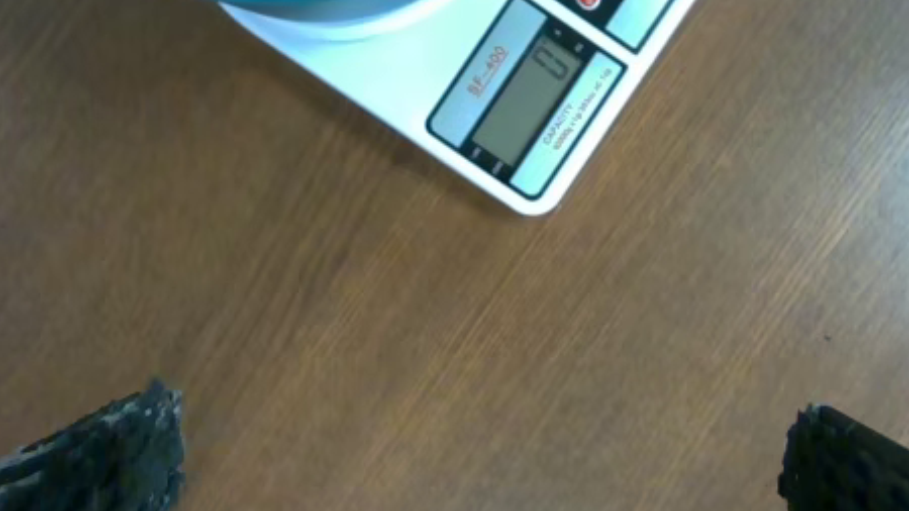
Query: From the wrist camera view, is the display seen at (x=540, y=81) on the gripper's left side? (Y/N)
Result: N
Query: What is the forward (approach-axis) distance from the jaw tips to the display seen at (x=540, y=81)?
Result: about 192mm
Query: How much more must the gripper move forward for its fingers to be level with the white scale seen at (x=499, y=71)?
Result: about 193mm
